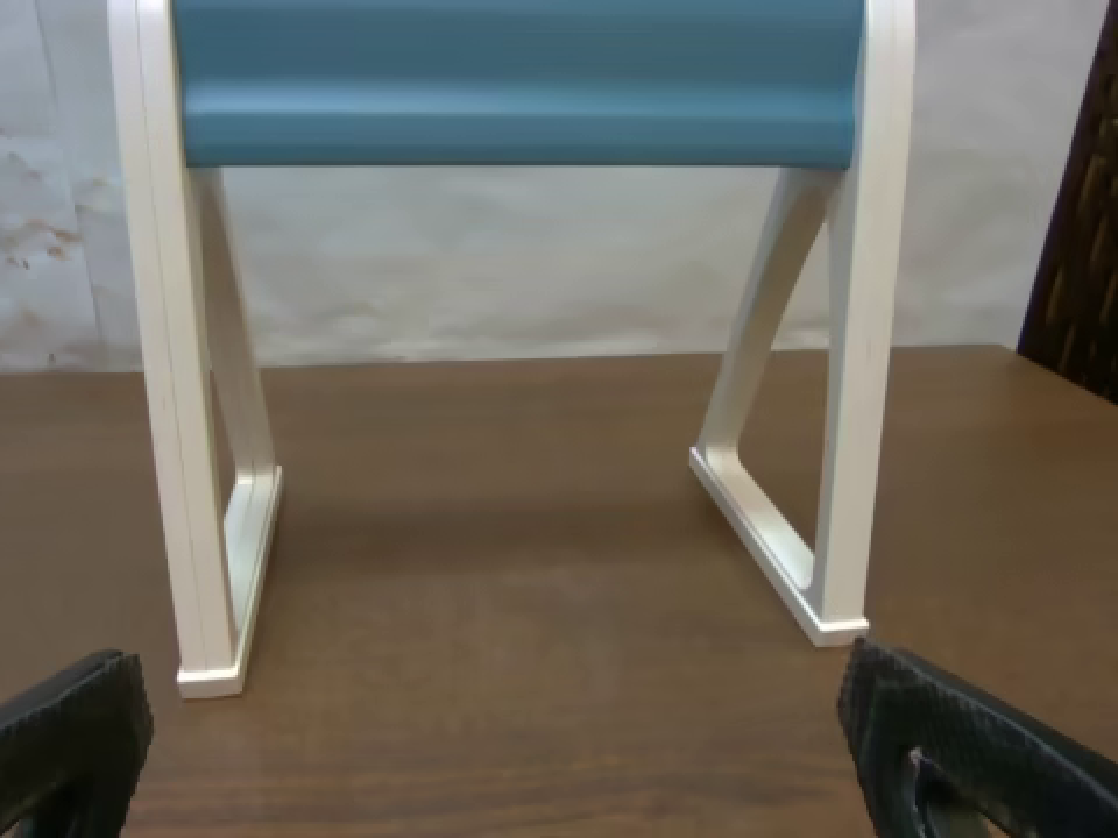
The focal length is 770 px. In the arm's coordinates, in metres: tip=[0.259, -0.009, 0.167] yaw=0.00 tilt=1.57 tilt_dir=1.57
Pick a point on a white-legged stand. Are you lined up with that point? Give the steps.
White-legged stand: at (189, 301)
Spot straight below the gripper: below the picture
Error right in the picture ≈ -0.120 m
Error up in the picture ≈ 0.198 m
Picture right, in the arm's axes = (cos(yaw), sin(yaw)) = (cos(0.00), sin(0.00)) = (1.000, 0.000)
Picture up, in the arm's axes = (-sin(yaw), cos(yaw)) = (0.000, 1.000)
Move = error right × picture right + error up × picture up = -0.120 × (1.000, 0.000) + 0.198 × (0.000, 1.000) = (-0.120, 0.198) m
New position = tip + move = (0.259, -0.009) + (-0.120, 0.198) = (0.139, 0.189) m
Length of the move = √((-0.120)² + 0.198²) = 0.232 m
Lined up (within 0.02 m)? 0.232 ≥ 0.02, so no
